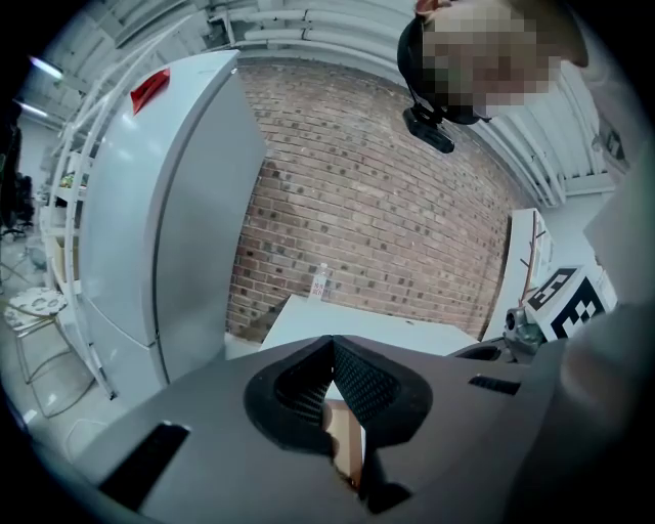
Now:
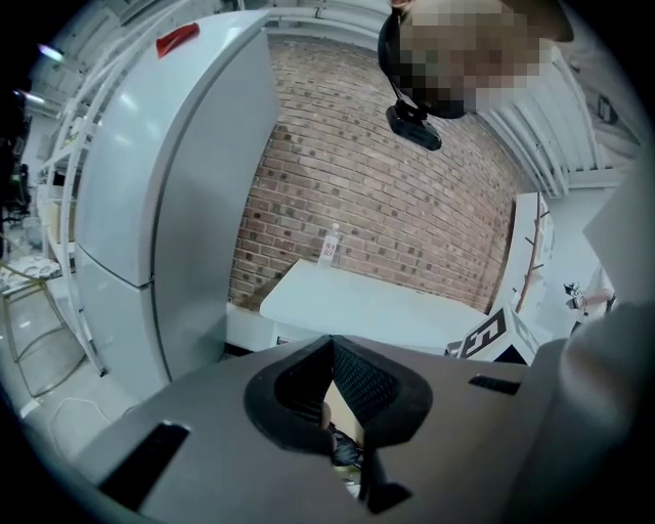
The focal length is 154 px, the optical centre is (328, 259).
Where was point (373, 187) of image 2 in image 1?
[361, 222]
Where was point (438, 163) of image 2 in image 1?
[429, 190]
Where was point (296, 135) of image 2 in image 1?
[284, 172]
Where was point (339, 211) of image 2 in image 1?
[328, 248]
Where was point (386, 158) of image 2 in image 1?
[375, 190]
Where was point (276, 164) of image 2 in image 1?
[266, 202]
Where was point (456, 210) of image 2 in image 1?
[449, 236]
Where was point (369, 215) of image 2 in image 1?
[359, 250]
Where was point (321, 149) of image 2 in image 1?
[310, 186]
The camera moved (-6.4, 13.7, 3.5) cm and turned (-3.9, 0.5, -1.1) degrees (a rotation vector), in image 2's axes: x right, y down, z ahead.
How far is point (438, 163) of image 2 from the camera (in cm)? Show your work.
Same point in image 1: (429, 190)
Lens distortion: too large to triangulate
Estimated depth ≈ 80.3 cm
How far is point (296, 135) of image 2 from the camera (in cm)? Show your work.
Same point in image 1: (284, 172)
Lens distortion: too large to triangulate
Estimated depth ≈ 70.7 cm
